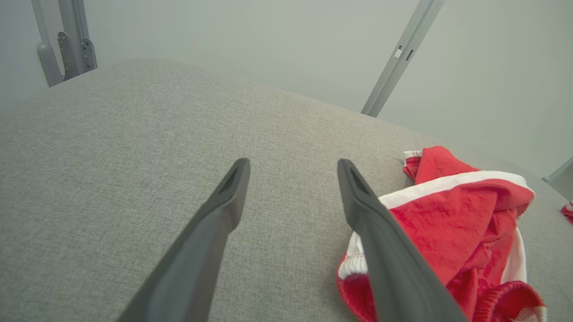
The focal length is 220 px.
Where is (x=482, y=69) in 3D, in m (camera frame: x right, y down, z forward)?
(0.662, -0.286, 0.709)

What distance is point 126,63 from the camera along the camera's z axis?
1.249 ft

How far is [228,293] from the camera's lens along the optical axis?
149mm

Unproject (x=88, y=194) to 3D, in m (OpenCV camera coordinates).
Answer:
(-0.158, 0.033, 0.168)

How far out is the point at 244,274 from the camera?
0.159 metres

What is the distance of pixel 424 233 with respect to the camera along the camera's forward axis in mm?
184

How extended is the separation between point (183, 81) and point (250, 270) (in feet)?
1.044

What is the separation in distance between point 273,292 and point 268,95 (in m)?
0.320

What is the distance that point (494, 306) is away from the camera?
14.9 centimetres

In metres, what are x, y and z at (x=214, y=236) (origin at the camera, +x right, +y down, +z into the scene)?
(-0.023, 0.027, 0.070)

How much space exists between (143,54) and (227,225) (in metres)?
0.861

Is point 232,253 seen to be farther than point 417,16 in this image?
No

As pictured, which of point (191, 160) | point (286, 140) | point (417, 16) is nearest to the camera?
point (191, 160)

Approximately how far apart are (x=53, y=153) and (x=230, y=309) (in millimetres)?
208

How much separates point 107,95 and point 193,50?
0.505 metres

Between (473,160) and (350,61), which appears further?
(350,61)

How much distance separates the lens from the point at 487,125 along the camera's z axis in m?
0.831

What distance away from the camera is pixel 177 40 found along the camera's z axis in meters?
0.687

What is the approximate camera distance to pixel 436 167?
9.95 inches

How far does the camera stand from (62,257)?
134mm

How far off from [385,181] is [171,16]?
2.472 ft

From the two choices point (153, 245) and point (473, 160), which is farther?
point (473, 160)

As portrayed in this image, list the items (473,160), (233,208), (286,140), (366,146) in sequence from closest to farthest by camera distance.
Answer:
1. (233,208)
2. (286,140)
3. (366,146)
4. (473,160)
